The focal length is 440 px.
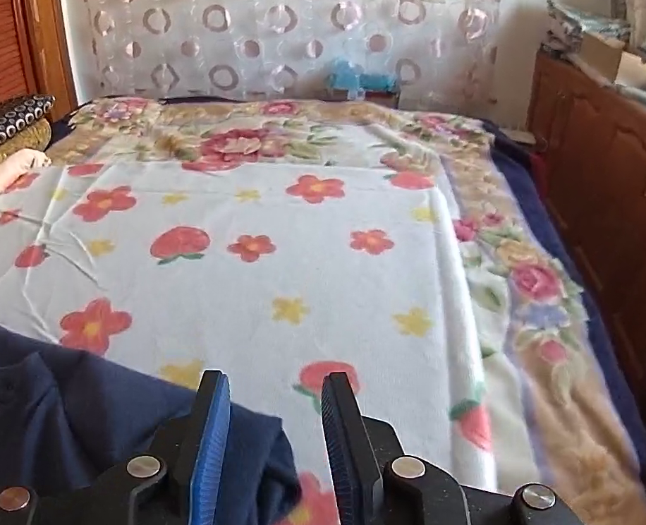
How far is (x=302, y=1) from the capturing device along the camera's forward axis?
174.7 cm

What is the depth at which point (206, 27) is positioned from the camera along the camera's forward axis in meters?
1.833

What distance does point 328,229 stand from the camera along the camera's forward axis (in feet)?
1.127

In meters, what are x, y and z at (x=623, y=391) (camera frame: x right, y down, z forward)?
(0.446, 0.181, 0.506)

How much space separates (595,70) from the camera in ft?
4.244

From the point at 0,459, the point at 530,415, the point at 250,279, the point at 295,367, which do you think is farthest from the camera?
the point at 530,415

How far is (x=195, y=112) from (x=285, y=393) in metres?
1.312

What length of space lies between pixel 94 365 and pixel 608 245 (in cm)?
150.4

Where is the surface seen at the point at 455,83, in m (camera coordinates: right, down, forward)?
(0.643, -0.844, 1.883)

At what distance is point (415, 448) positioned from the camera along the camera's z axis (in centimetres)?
19.3

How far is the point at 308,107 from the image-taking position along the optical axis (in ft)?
4.489

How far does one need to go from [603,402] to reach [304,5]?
192.4 centimetres

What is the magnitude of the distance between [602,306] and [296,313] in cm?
137.0

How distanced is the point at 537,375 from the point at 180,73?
2.080m

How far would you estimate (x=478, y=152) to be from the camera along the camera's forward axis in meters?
1.151

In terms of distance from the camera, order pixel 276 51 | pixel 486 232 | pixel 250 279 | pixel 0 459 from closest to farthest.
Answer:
pixel 0 459
pixel 250 279
pixel 486 232
pixel 276 51

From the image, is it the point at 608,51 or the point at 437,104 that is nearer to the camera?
the point at 608,51

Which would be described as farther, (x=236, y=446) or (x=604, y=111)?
(x=604, y=111)

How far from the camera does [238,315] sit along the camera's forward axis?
0.266 m

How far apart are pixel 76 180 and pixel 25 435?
0.343 meters

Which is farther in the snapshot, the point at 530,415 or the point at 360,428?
the point at 530,415

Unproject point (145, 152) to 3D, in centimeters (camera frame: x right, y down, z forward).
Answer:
(-47.8, -30.6, 109.2)

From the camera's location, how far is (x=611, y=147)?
120.8 cm
